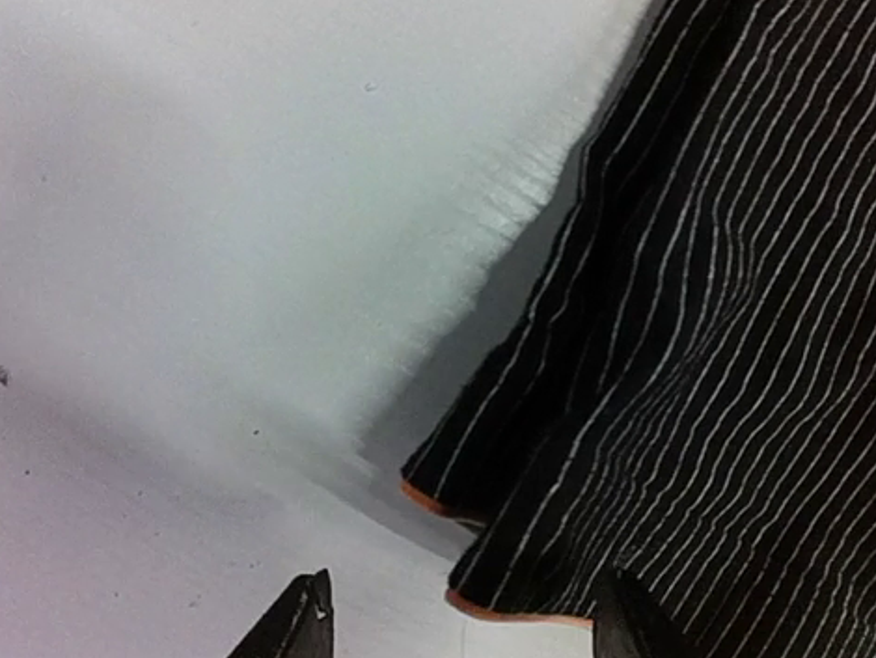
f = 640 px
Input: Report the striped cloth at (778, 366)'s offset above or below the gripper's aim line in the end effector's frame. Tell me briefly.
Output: Roughly 1.7 cm up.
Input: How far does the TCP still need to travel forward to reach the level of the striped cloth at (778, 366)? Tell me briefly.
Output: That'd be 4.4 cm.
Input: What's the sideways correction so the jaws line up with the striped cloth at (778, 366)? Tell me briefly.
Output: Maybe 6.8 cm to the right.
